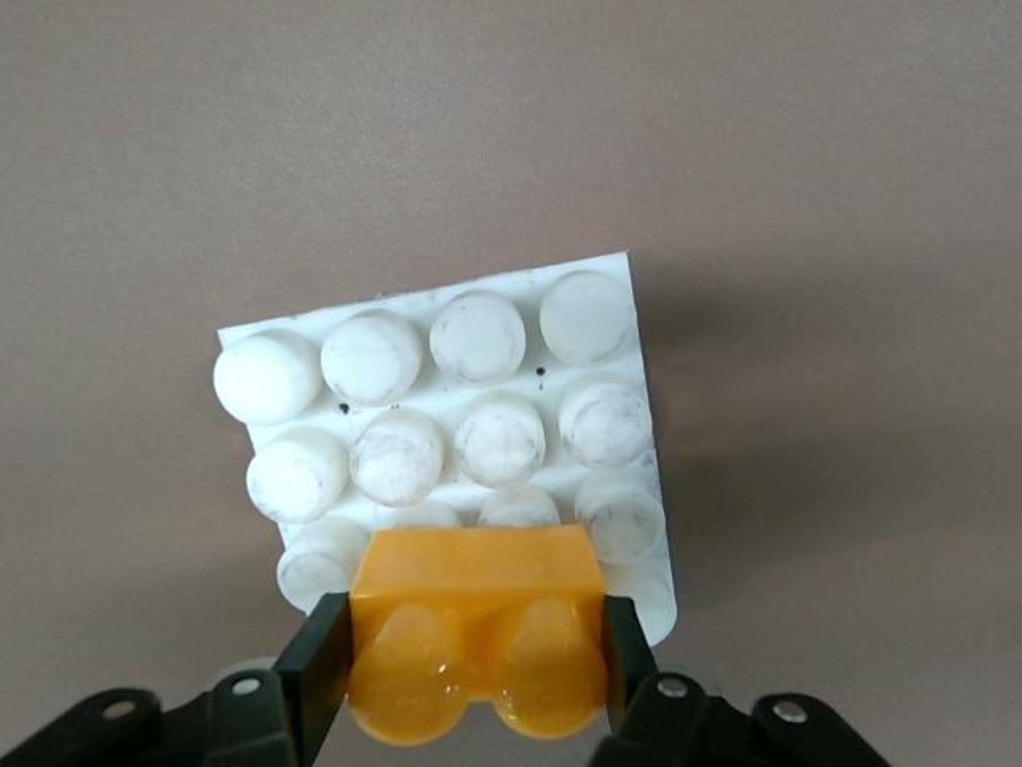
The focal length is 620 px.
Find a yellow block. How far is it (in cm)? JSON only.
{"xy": [476, 631], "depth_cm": 14.7}
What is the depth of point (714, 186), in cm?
18.6
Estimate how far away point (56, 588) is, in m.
0.217
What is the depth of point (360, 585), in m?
0.151
